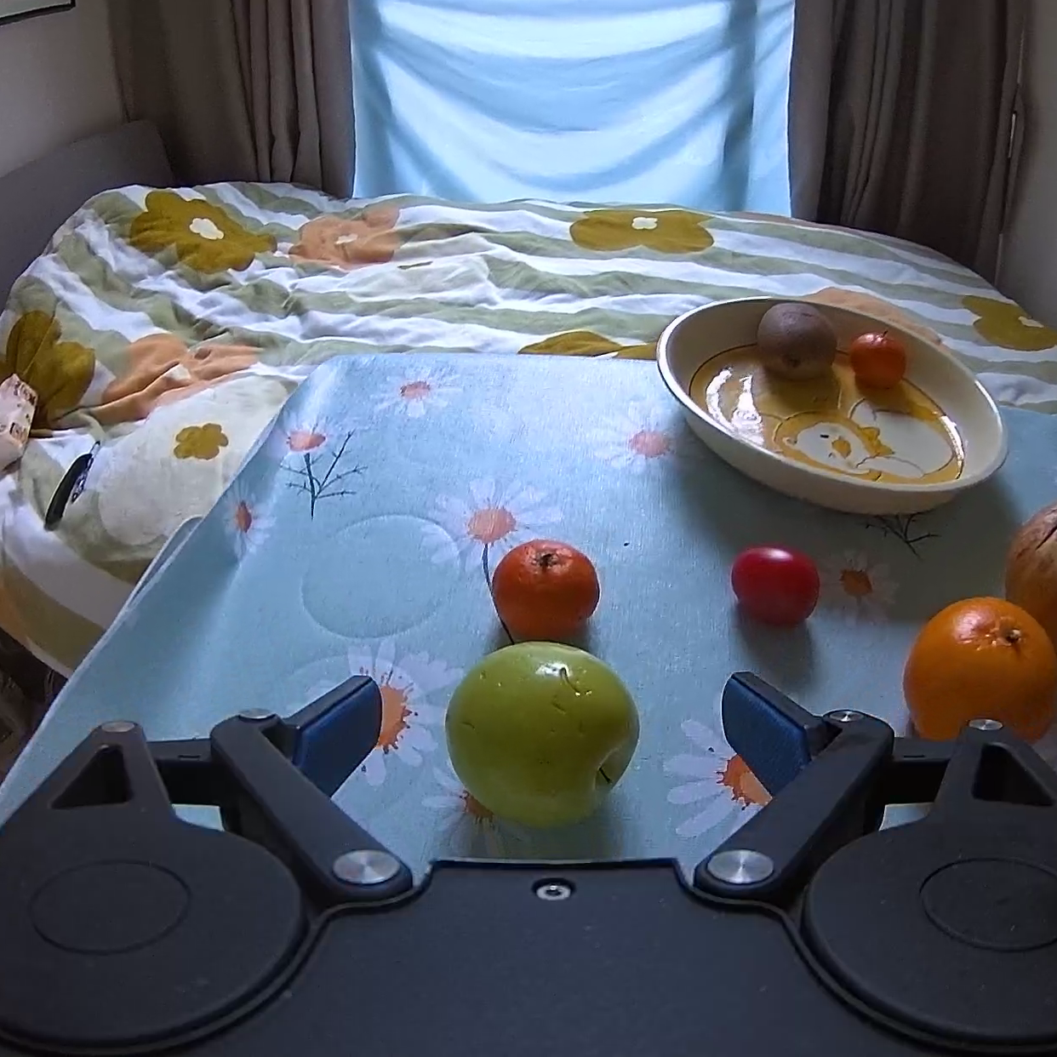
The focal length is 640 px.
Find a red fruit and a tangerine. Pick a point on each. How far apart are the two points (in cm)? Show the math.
Red fruit: pixel (774, 585), depth ≈ 22.3 cm
Tangerine: pixel (547, 591), depth ≈ 22.0 cm
Offset in the image plane ≈ 8.3 cm
Depth offset = 22.3 − 22.0 = 0.3 cm
Total distance = √(offset in the image plane² + depth offset²) = √(8.3² + 0.3²) = 8.3 cm
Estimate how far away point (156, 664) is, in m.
0.202
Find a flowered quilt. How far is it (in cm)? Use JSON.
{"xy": [309, 292], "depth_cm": 94.4}
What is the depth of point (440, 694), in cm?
21.8
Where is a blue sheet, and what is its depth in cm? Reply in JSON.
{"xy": [564, 88], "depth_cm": 126.5}
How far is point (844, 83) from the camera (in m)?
1.059
